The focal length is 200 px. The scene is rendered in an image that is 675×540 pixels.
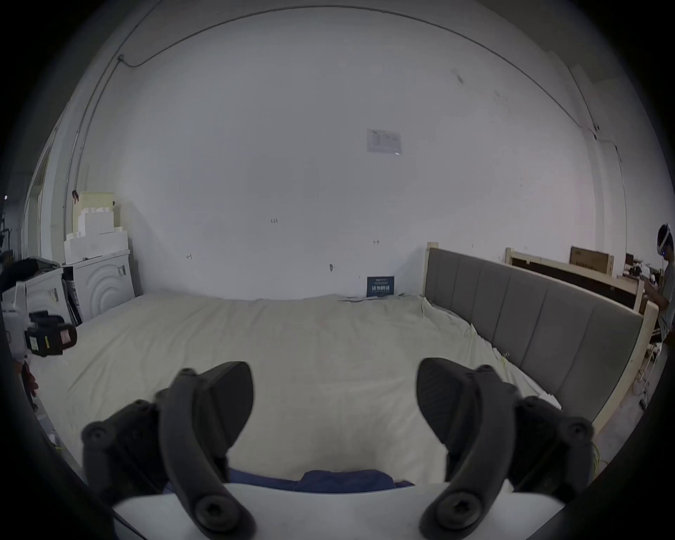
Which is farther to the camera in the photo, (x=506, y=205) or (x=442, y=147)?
(x=506, y=205)

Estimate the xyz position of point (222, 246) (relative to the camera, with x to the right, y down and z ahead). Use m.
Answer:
(-0.726, -0.154, 1.122)

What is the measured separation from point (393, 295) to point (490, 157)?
133.4cm

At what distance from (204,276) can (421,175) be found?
1.565 metres

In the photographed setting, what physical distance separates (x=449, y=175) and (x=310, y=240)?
101.8 cm

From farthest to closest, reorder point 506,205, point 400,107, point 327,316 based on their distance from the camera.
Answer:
point 506,205 > point 400,107 > point 327,316

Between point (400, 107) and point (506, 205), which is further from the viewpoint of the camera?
point (506, 205)

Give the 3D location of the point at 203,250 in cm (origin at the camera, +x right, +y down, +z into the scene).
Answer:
(-88.6, -13.5, 111.8)

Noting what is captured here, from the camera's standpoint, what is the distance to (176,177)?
0.995 metres

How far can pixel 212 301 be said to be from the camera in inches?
40.89

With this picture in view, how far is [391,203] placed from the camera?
1133 mm

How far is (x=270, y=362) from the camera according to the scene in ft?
1.828

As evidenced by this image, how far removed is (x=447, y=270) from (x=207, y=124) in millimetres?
1744

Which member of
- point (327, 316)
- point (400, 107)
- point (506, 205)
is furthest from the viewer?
point (506, 205)

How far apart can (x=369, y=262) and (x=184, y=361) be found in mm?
1058

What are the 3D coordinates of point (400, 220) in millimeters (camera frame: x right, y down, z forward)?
(386, -308, 1158)

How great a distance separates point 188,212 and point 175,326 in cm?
78.9

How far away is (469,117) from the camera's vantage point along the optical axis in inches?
39.64

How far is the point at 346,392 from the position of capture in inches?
17.72

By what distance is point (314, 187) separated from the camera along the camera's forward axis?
109.0 cm

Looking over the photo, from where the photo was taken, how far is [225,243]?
112.1 cm

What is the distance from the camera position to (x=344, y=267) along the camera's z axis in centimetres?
119.8
